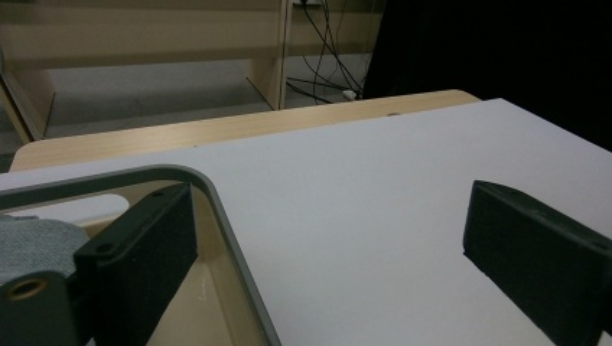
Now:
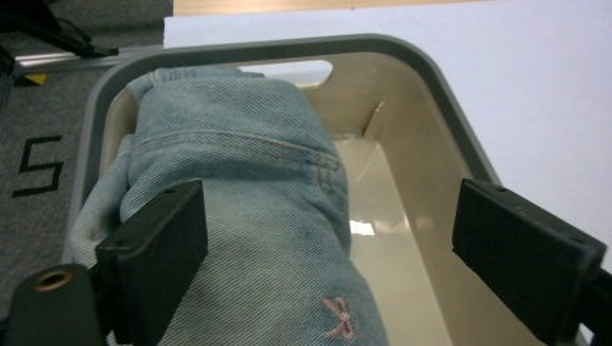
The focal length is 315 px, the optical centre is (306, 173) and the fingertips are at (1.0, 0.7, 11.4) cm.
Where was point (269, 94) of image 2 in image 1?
[18, 235]
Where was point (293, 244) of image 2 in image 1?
out of view
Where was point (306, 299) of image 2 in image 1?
out of view
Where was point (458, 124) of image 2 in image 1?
[227, 238]
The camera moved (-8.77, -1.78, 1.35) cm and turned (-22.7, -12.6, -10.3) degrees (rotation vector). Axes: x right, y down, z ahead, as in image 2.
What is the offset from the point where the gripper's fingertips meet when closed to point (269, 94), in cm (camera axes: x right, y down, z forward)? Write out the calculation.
Match in image 1: (18, 235)
Lens distortion: small
Without the rotation = (18, 235) rotated by (22.7, 12.6, 10.3) degrees = (124, 68)
Shift in x = 124 - 269 = -145 px
Pixels from centre = 124 - 306 = -182 px
Depth = (focal length * move right - pixels from centre * move ahead) / shift = (315 * (-8.77) - (-182) * 1.35) / (-145) = (-2762.55 - (-245.7)) / (-145) = -2516.85 / (-145) = 17.4 cm
Right of the camera = (x - centre x) * depth / focal length = (269 - 306) * 17.4 / 315 = -2.0 cm
Down from the camera = (y - centre y) * depth / focal length = (94 - 173) * 17.4 / 315 = -4.4 cm
Offset = (right, down, depth) - fingertips = (-2.0, -4.4, 17.4) - (1.0, 0.7, 11.4) = (-3.0, -5.1, 6.0) cm
Would the fingertips close on that exact spot? no
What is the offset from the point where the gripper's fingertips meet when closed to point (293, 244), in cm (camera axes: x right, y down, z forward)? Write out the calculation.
Match in image 1: out of view, so can't triangulate
Depth: about 14.0 cm
Right of the camera = (x - centre x) * depth / focal length = (293 - 306) * 14.0 / 315 = -0.6 cm
Down from the camera = (y - centre y) * depth / focal length = (244 - 173) * 14.0 / 315 = 3.2 cm
Offset = (right, down, depth) - fingertips = (-0.6, 3.2, 14.0) - (1.0, 0.7, 11.4) = (-1.6, 2.5, 2.6) cm
Would the fingertips close on that exact spot? no
